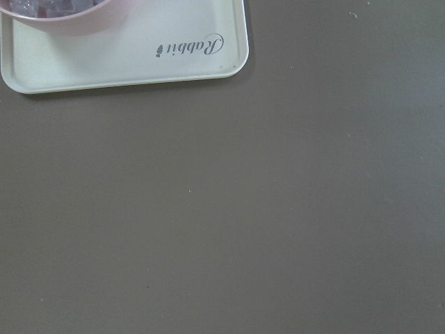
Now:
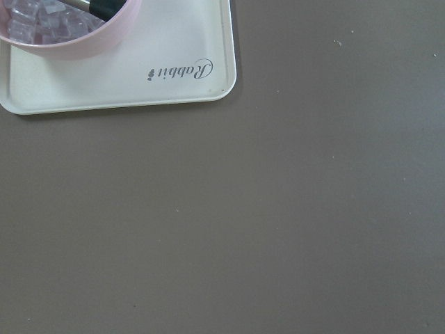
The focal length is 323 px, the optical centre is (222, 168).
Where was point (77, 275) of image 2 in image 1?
[89, 257]
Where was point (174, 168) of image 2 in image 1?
[185, 148]
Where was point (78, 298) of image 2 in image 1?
[92, 279]
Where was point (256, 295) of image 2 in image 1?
[270, 275]
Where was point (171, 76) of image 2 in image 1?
[180, 52]
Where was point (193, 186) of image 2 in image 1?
[205, 166]
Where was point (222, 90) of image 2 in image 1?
[234, 67]
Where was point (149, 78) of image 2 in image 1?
[157, 55]
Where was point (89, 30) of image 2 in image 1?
[94, 3]
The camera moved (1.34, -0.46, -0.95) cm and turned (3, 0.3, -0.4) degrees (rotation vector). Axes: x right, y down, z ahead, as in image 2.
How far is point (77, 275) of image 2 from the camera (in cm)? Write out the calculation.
Same point in image 1: (89, 257)
Lens distortion: small
With the camera's turn undone = (89, 257) rotated by (-3, -0.3, 0.4) degrees = (84, 275)
Parallax in x = 84 - 77 = 7 px, too small to triangulate
Depth by eye ~ 38.3 cm
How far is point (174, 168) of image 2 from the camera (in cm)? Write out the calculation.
Same point in image 1: (185, 148)
Lens distortion: small
With the camera's turn undone = (185, 148) rotated by (-3, -0.3, 0.4) degrees = (183, 165)
Parallax in x = 183 - 174 = 9 px, too small to triangulate
Depth by eye ~ 40.6 cm
